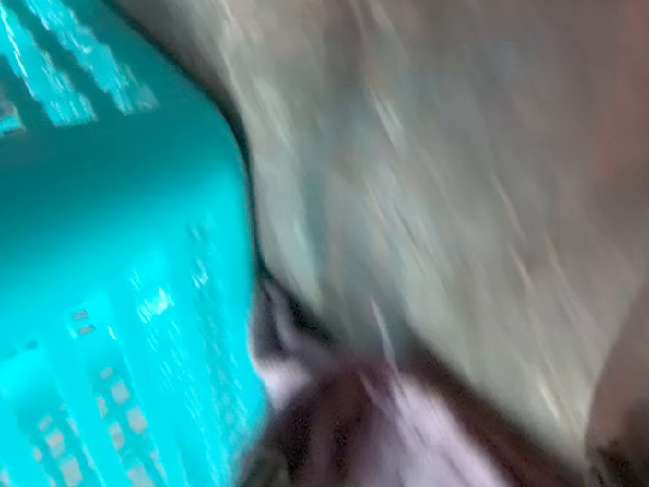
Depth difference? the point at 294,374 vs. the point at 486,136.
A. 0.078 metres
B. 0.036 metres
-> A
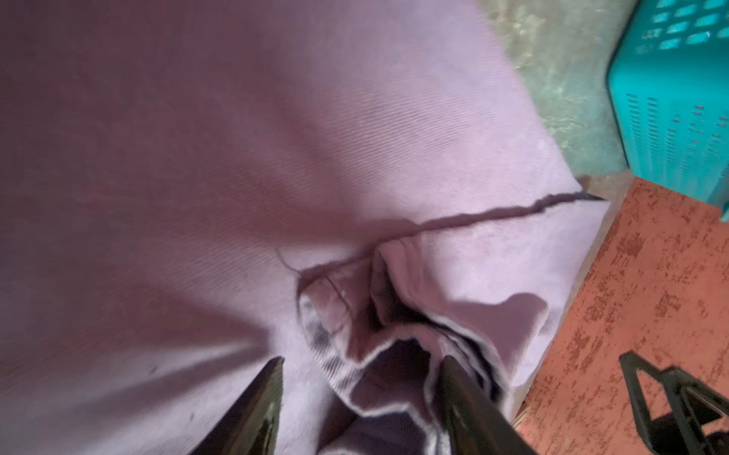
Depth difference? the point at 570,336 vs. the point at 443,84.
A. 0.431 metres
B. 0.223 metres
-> A
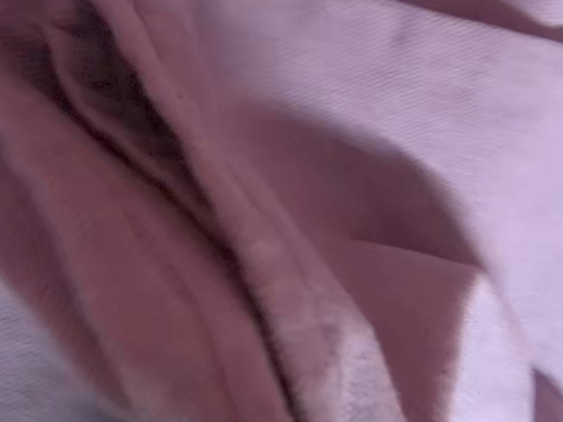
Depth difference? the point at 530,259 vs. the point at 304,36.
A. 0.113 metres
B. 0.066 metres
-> B
